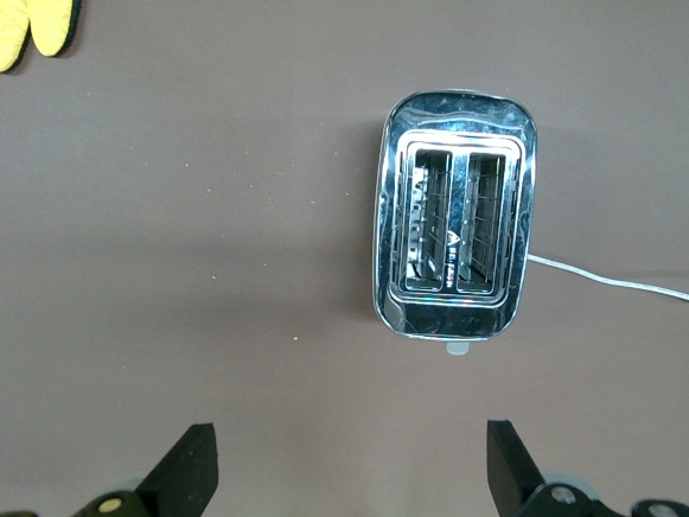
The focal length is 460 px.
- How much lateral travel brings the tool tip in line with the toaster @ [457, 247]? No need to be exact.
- 9 cm right
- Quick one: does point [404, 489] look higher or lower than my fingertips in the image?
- lower
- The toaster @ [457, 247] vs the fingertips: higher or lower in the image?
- higher
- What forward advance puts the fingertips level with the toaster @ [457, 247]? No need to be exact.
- 30 cm
